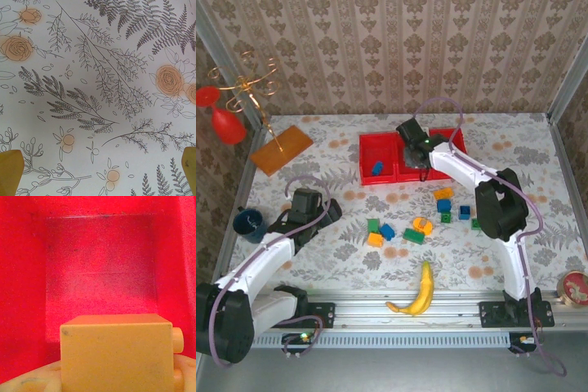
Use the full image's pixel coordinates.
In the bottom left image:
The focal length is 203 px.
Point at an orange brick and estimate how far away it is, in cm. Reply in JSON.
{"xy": [115, 366], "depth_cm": 6.4}
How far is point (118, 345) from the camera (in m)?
0.064
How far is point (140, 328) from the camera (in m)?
0.064
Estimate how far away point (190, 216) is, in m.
0.110
